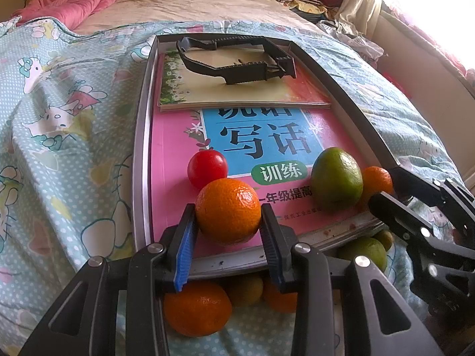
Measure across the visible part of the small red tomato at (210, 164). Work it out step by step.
True span ≈ 2.8 cm
Edge pixels: (187, 176), (225, 158)
Apparent span = sqrt((225 - 187)^2 + (176 - 158)^2) = 42 px
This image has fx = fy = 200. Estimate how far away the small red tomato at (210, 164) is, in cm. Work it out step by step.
Distance from the camera = focal length * true span / apparent span = 200 * 2.8 / 42 = 13.3 cm
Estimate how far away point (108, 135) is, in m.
0.165
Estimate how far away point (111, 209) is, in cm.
12.5
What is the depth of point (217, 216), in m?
0.099
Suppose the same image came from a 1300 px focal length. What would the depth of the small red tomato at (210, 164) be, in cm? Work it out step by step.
Distance from the camera = focal length * true span / apparent span = 1300 * 2.8 / 42 = 86.7 cm
